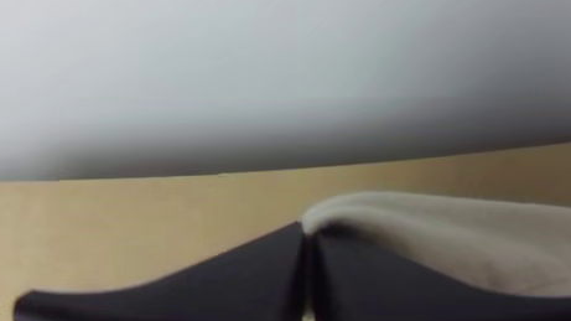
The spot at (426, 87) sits 14 inches from the camera.
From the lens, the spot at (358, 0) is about 12 inches away.
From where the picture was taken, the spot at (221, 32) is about 12 inches away.
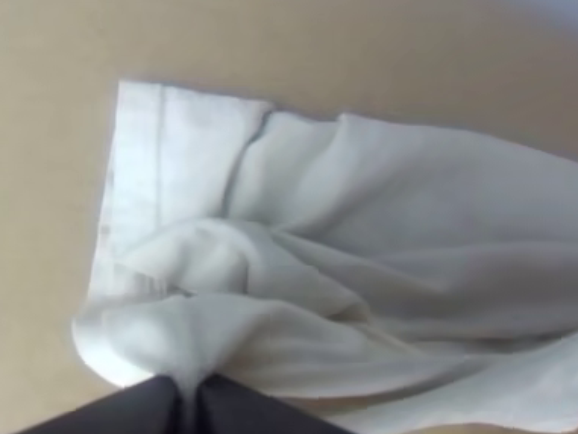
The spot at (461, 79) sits 15 inches from the camera.
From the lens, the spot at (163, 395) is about 3 inches away.
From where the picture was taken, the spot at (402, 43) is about 14 inches away.
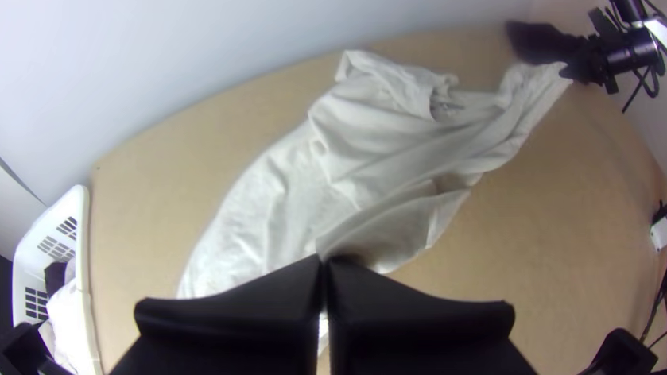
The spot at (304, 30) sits 21 inches from the camera.
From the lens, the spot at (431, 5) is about 23 inches away.
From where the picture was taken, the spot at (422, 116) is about 14 inches away.
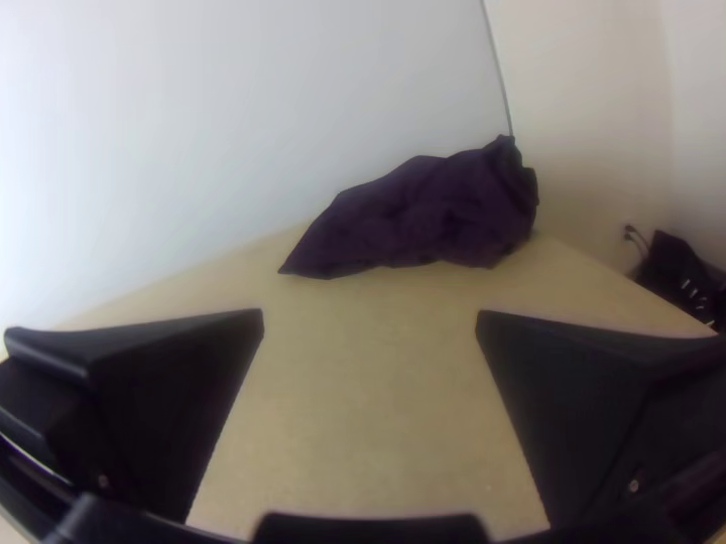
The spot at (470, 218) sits 12 inches from the camera.
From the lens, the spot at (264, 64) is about 21 inches away.
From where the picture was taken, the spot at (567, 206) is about 33 inches away.
